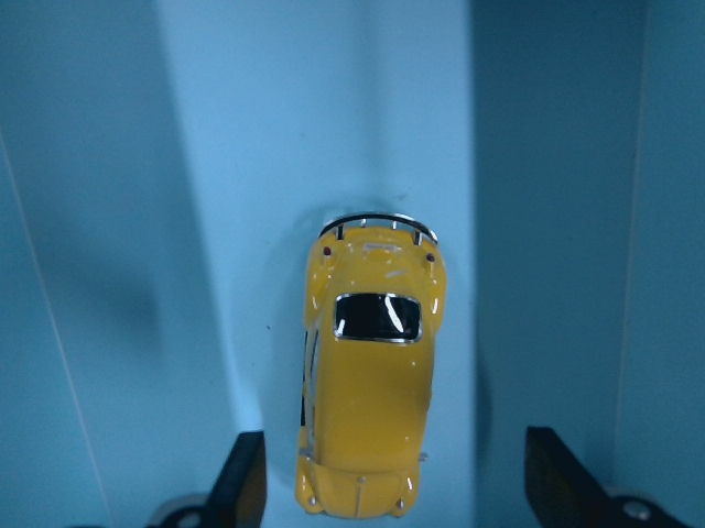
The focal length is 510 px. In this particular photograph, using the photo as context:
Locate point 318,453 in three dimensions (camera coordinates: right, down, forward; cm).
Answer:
(-1.2, 6.4, 17.3)

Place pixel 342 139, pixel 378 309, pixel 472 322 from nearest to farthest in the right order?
pixel 378 309
pixel 342 139
pixel 472 322

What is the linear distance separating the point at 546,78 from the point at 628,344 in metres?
0.11

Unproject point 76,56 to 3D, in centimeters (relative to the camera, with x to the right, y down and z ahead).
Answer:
(-9.0, -6.8, 16.6)

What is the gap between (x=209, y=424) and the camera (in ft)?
0.68

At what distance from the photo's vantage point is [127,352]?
197 millimetres

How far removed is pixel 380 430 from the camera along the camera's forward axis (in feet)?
0.55

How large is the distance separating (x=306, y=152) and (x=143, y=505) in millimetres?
164

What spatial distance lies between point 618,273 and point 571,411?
0.204 feet

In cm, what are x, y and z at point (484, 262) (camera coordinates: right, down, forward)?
(4.9, -0.1, 19.4)

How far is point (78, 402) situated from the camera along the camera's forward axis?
7.88 inches

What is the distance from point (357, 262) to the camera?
0.542 ft

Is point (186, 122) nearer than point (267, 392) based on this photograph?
Yes

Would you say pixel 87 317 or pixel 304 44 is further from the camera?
pixel 87 317

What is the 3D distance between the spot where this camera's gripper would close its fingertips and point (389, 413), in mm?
11

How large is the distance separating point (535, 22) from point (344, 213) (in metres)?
0.09

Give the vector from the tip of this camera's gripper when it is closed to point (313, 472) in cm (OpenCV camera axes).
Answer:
(-2.7, 1.8, 2.6)

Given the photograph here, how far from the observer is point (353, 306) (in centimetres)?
15.8

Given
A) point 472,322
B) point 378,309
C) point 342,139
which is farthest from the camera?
point 472,322

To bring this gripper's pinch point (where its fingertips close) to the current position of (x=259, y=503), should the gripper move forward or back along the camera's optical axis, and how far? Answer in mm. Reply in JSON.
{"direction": "back", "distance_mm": 21}

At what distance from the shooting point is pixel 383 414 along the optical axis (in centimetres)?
16.6

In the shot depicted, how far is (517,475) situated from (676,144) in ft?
0.48

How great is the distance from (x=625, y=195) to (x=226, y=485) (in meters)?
0.17

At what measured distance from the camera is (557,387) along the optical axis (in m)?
0.21

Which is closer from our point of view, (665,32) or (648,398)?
(665,32)

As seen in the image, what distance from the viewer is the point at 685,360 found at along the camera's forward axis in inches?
6.79

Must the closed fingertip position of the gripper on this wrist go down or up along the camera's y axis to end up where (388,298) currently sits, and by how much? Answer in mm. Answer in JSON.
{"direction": "up", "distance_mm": 47}
